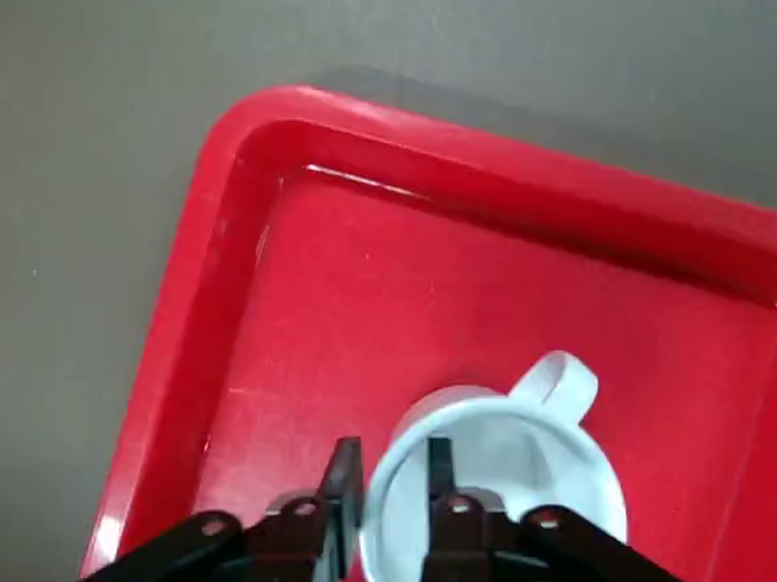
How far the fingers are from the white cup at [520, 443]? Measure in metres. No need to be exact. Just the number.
0.05
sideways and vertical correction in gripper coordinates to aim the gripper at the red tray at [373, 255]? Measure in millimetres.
left: 14, then up: 59
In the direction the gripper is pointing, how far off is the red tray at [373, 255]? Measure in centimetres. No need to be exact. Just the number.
7
